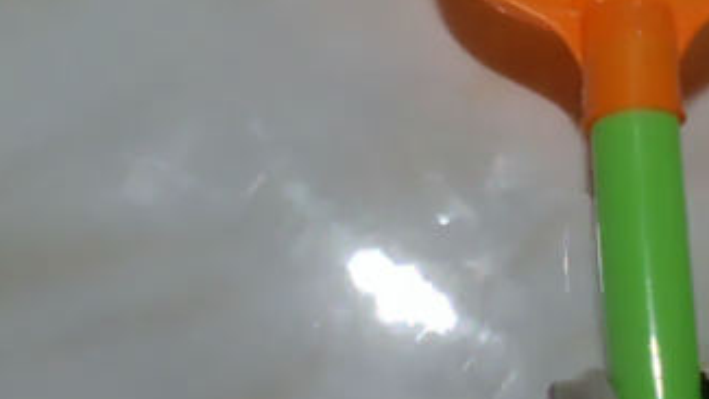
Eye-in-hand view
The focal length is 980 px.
pixel x=33, y=389 camera range	0.264 meters
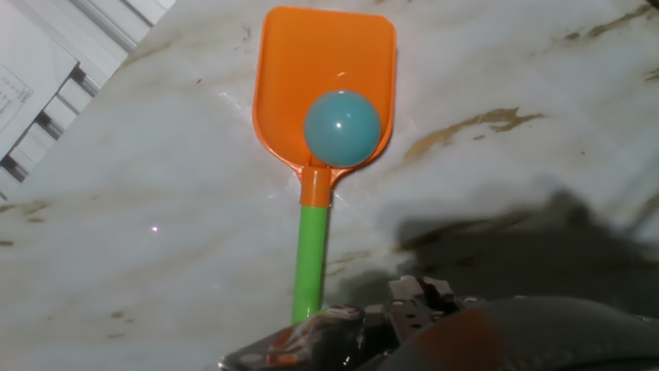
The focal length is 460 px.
pixel x=418, y=113 camera range	0.364 meters
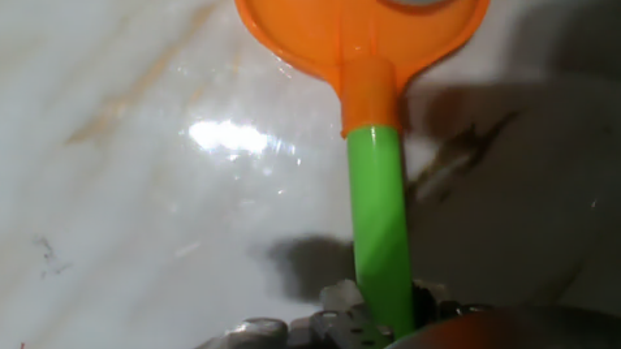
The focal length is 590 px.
pixel x=95, y=334 camera range	0.291 meters
